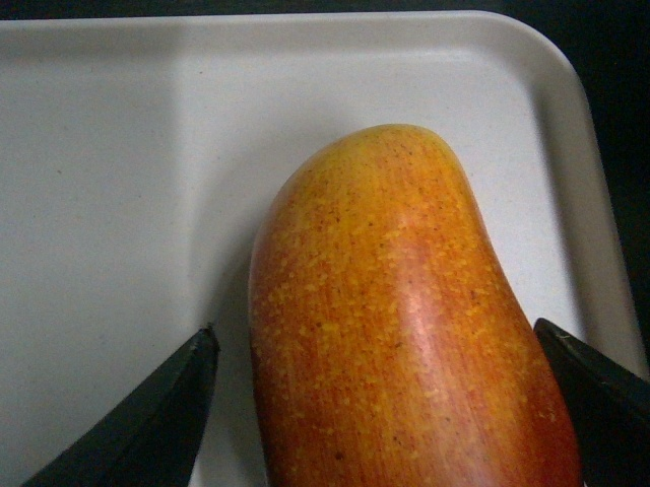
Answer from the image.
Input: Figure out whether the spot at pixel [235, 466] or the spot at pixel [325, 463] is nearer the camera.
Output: the spot at pixel [325, 463]
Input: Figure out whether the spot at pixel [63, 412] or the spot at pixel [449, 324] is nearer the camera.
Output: the spot at pixel [449, 324]
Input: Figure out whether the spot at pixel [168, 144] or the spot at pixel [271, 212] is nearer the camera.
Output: the spot at pixel [271, 212]
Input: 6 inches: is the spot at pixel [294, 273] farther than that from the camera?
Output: No.
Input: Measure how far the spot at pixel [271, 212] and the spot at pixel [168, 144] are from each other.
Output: My estimate is 2.3 inches.
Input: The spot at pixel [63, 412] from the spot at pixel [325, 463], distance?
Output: Around 3.2 inches.
